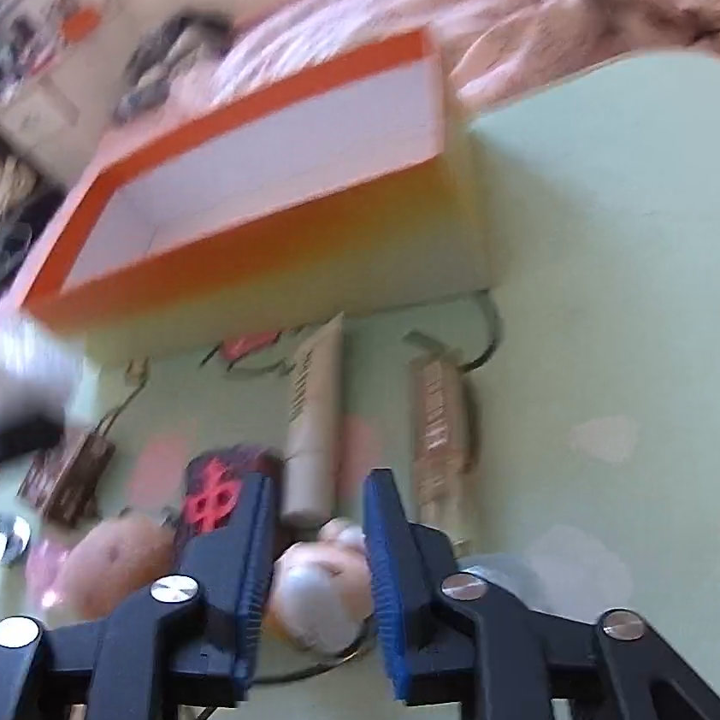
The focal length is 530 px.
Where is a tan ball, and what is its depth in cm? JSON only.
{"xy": [112, 558], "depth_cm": 17.9}
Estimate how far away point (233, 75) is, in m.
0.643
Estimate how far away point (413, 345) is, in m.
0.207
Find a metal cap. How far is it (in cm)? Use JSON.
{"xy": [1, 537], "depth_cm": 25.8}
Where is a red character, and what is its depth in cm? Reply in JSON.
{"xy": [219, 490], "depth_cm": 17.6}
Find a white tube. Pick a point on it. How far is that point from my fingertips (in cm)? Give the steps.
Where the fingertips would meet: pixel (321, 497), depth ≈ 12.9 cm
White tube: pixel (317, 421), depth ≈ 18.8 cm
Forward = object depth - fingertip depth = 18.8 - 12.9 = 5.9 cm
Right of the fingertips ≈ -0.1 cm
Down from the fingertips ≈ -1.2 cm
Total distance = sqrt(forward^2 + right^2 + down^2) = sqrt(5.9^2 + (-0.1)^2 + (-1.2)^2) = 6.0 cm
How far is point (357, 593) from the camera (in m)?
0.136
